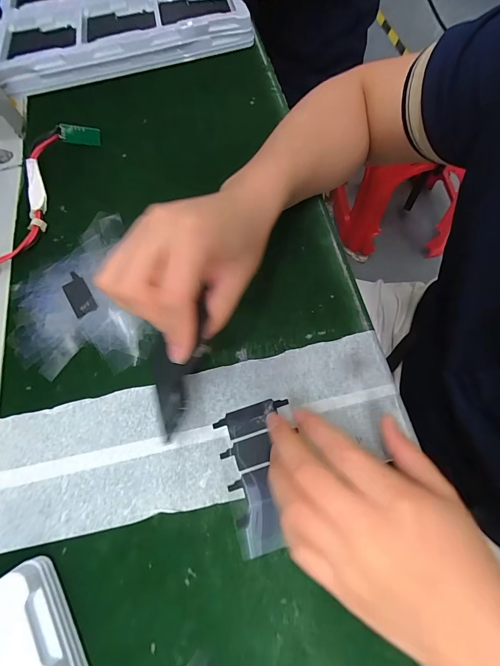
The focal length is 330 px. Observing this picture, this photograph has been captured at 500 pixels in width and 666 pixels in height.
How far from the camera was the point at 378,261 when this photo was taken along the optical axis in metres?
1.159

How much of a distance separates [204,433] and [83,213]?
250mm

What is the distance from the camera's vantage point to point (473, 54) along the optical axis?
20.6 cm

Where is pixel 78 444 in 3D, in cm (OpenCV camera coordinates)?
(-12.5, 8.1, 25.5)

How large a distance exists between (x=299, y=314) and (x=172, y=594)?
203mm

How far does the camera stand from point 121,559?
8.90 inches

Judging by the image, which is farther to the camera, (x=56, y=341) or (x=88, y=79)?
(x=88, y=79)

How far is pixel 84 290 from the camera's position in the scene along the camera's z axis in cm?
29.4

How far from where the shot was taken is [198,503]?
0.763 feet

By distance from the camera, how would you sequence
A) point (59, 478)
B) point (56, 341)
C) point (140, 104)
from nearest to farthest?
point (59, 478), point (56, 341), point (140, 104)

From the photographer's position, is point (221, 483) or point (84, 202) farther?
point (84, 202)

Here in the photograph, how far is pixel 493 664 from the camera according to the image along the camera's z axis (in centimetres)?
14.4

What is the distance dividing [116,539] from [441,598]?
0.189 metres

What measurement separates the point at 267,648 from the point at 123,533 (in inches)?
4.28

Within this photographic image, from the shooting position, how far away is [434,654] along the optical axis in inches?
6.12

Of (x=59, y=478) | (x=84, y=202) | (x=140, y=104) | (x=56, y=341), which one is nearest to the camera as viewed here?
(x=59, y=478)

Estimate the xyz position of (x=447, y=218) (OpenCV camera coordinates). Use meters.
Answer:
(0.575, -0.333, 0.922)

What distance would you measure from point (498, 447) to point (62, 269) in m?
0.388

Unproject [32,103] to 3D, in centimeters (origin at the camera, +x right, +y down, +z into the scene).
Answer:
(-26.6, -28.2, 40.1)

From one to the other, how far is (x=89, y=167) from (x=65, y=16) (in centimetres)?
25.6

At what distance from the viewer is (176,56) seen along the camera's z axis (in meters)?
0.391

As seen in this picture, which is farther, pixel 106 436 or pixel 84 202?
pixel 84 202

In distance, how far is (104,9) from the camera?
426mm
